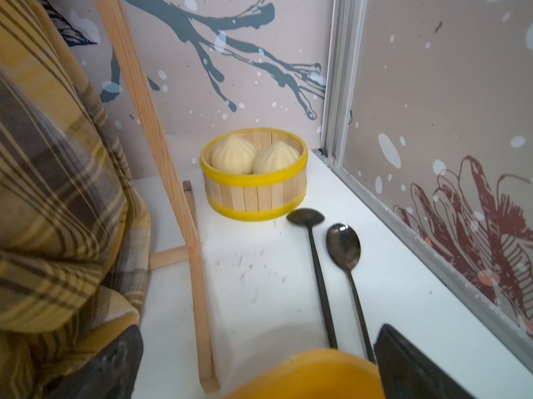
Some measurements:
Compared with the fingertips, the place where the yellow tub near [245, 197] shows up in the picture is higher.
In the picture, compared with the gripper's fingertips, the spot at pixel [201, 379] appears lower.
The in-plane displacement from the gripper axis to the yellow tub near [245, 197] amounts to 1.7 cm left and 4.3 cm down.
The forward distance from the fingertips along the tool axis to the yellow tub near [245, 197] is 21.5 cm.
